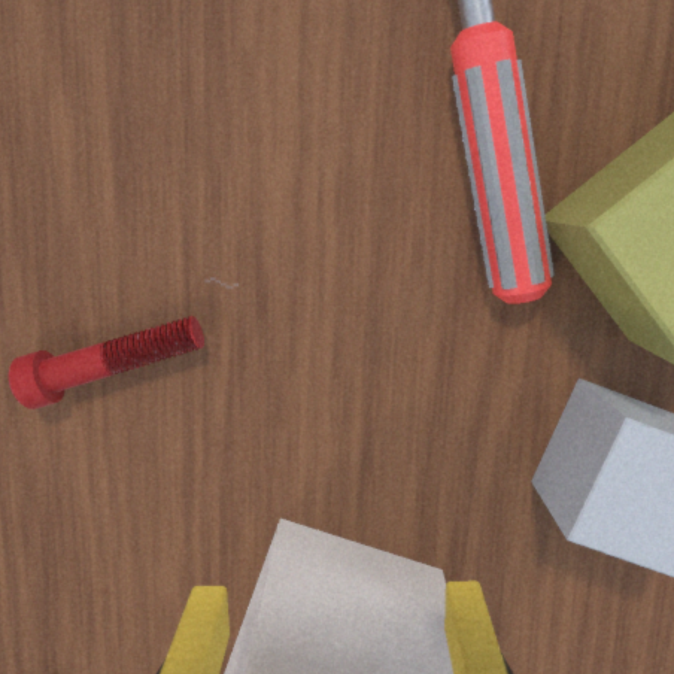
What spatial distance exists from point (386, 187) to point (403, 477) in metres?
0.088

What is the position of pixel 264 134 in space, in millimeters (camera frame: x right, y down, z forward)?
(-20, -56, 178)

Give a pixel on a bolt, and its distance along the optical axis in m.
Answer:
(99,361), 0.180 m

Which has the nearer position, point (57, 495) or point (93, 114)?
point (93, 114)

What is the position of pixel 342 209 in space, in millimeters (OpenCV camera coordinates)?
(2, -36, 182)

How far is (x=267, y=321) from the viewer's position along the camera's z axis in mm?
190

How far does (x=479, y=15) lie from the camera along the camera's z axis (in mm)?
158

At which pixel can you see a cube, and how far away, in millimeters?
[637, 480], 160 millimeters

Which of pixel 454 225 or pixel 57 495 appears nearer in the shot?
pixel 454 225

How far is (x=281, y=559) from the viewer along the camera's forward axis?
0.597 feet

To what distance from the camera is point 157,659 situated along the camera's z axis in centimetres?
21.5

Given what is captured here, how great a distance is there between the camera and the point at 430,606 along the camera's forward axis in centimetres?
18.4

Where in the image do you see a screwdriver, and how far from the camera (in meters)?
(495, 126), 0.160 meters

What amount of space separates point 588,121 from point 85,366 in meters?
0.154

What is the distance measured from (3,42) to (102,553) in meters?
0.151

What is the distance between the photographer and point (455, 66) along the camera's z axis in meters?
0.163

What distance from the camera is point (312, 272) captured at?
7.33 inches

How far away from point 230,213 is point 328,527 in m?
0.100

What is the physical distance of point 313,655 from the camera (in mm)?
150
